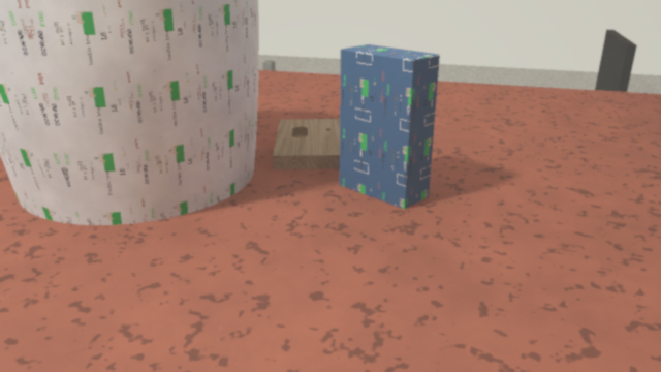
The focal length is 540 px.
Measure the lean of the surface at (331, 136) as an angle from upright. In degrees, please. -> 89
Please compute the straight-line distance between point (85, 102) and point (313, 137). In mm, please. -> 274
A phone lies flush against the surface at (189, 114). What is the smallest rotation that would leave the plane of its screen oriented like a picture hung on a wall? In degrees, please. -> 4
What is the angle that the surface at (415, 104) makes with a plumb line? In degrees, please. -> 0
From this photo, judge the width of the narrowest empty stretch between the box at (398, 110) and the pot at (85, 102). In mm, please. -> 79
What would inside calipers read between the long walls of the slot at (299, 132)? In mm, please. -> 19
